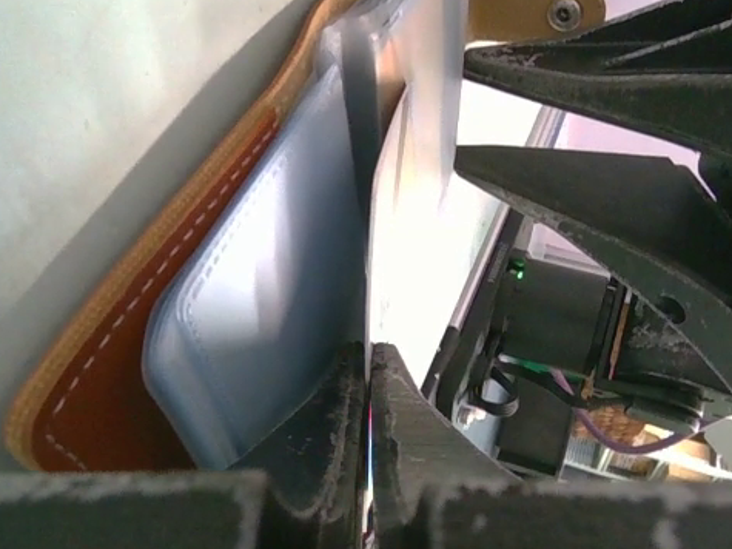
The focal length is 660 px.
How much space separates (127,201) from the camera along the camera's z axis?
86 mm

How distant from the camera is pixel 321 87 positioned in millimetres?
110

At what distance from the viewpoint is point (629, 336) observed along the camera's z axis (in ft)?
1.180

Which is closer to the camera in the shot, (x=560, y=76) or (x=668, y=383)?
(x=560, y=76)

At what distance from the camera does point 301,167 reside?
10.7 centimetres

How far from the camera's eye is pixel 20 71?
6.6 centimetres

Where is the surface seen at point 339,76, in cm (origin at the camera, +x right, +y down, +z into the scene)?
(-0.4, -3.5, 11.6)

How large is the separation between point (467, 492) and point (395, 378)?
3.28 inches

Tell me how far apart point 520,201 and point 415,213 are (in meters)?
0.033

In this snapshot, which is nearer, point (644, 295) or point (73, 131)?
point (73, 131)

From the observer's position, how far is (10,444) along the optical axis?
71 mm

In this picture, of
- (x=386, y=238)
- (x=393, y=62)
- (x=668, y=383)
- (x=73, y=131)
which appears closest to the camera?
(x=73, y=131)

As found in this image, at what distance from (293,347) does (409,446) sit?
3.7 centimetres

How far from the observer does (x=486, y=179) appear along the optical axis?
19.9cm

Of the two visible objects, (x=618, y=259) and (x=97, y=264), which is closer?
(x=97, y=264)

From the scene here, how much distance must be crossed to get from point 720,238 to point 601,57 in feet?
0.193

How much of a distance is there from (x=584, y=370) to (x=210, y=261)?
0.338m

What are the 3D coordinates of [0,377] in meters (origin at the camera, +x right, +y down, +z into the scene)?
(-0.040, 0.011, 0.074)

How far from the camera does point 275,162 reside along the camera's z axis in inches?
3.89

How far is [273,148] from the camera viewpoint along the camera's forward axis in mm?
100

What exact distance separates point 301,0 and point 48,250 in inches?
2.51

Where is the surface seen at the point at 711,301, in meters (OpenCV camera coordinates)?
(0.085, 0.007, 0.161)

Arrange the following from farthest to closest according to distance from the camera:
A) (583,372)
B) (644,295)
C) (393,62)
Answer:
(583,372) → (644,295) → (393,62)
